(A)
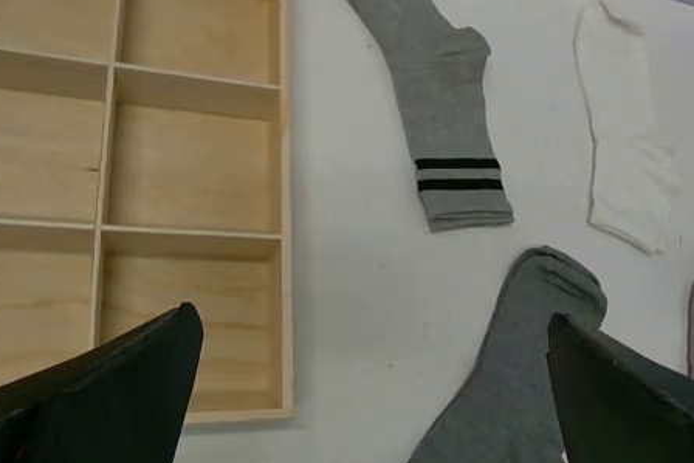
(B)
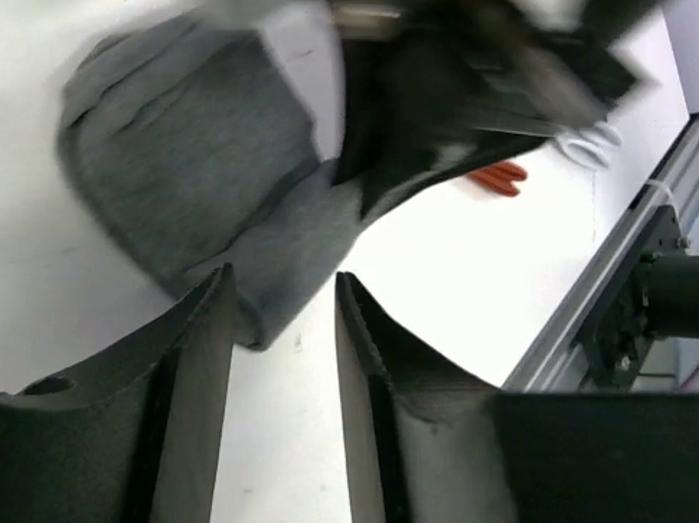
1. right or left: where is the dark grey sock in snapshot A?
right
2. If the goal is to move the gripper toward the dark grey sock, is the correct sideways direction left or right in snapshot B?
left
